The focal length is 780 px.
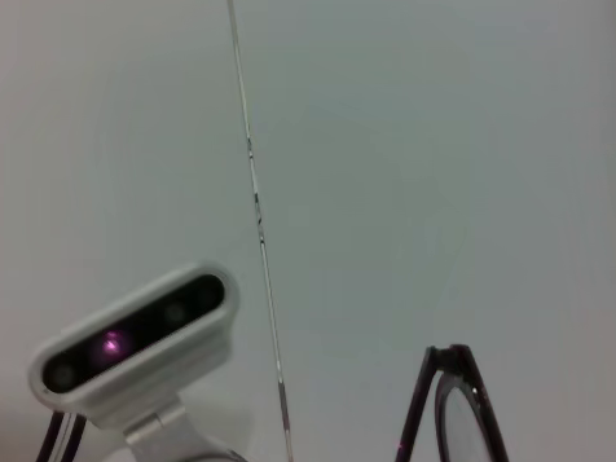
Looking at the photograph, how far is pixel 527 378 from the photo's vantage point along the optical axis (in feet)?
2.56

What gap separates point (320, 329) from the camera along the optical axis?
2.470 feet

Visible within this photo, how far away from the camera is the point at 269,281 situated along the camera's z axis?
74.3cm

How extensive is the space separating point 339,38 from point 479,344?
326mm

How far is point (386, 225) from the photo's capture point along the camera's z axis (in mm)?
752

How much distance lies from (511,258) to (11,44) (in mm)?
506

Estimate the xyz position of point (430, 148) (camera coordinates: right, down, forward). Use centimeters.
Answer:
(11.8, -8.0, 74.9)

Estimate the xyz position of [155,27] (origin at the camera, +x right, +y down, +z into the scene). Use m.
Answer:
(-0.138, -0.184, 0.709)

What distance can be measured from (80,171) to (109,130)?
46 millimetres

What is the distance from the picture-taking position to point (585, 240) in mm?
777

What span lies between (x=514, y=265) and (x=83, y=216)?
41.4 cm

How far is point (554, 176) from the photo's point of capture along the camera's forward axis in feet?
2.52

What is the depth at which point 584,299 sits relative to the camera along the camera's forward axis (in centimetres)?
78.1

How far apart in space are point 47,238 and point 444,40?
0.41m

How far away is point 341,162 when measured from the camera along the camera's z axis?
741 mm

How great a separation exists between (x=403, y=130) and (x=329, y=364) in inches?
9.28

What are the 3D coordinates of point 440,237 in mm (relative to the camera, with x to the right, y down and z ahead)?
(129, 6, 759)

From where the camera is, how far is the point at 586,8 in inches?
29.60
